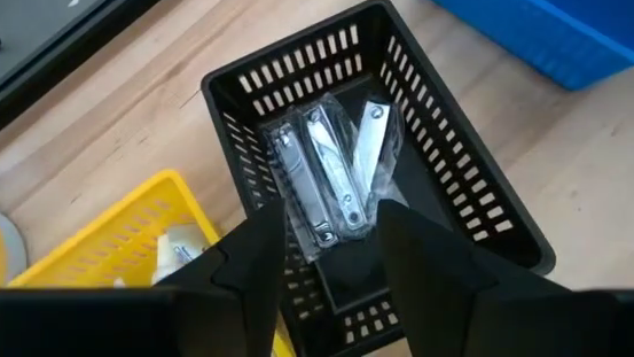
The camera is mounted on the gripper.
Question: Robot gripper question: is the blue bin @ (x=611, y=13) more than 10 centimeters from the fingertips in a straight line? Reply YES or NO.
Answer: YES

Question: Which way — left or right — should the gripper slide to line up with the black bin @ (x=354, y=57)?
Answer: right

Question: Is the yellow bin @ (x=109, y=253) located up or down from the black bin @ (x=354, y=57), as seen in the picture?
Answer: down

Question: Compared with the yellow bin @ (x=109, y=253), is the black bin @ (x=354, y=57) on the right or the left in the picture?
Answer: right

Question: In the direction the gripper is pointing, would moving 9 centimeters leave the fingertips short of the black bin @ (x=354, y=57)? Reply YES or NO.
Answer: YES

